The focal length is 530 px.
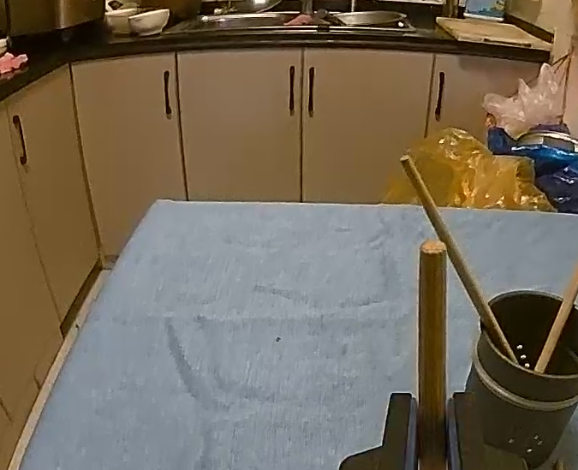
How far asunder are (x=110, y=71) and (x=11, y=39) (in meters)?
0.39

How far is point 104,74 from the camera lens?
4.888 feet

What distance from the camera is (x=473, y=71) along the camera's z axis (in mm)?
1394

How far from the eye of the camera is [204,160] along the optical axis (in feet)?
5.29

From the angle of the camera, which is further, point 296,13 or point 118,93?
point 296,13

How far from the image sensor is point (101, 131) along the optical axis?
1.58m

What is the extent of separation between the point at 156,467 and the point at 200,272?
228mm

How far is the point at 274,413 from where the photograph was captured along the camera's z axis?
0.37m

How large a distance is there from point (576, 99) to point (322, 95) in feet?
2.30

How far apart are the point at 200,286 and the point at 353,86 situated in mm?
1090

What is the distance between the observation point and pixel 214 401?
1.252ft

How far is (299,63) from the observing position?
1.44m

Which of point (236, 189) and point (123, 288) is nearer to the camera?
point (123, 288)

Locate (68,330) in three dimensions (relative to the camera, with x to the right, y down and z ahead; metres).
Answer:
(-0.720, 0.283, 1.570)

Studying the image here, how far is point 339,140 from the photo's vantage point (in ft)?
5.08

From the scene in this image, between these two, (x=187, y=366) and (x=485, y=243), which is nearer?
(x=187, y=366)

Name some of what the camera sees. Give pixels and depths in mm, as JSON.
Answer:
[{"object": "dark cup", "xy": [536, 380], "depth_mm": 261}]

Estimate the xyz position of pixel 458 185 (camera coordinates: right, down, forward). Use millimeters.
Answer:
(273, -83, 824)
